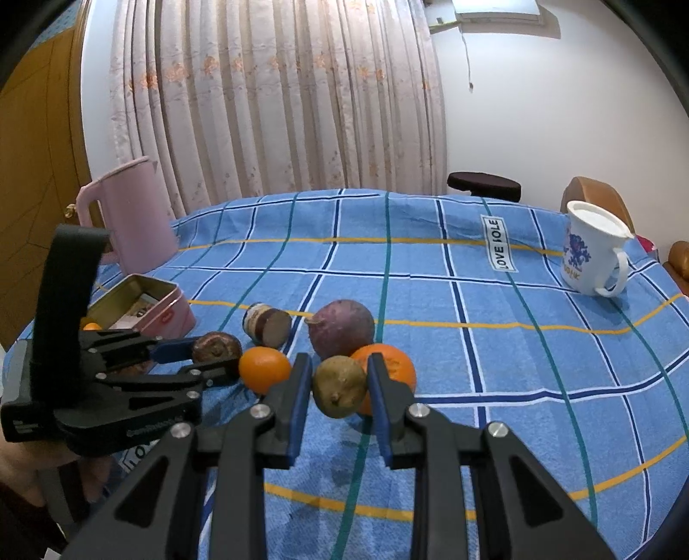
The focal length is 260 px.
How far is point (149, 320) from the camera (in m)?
0.203
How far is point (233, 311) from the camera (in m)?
0.268
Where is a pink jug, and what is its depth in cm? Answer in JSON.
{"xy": [132, 209], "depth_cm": 35.4}
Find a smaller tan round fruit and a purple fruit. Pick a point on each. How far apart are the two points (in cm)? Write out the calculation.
Smaller tan round fruit: at (338, 384), depth ~ 10.4 cm
Purple fruit: at (340, 327), depth ~ 17.2 cm
Difference in the image plane ~ 1.5 cm
Depth difference = 17.2 - 10.4 = 6.8 cm
Straight-line distance = sqrt(difference in the image plane**2 + depth difference**2) = sqrt(1.5**2 + 6.8**2) = 7.0 cm
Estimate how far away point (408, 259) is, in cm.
31.7
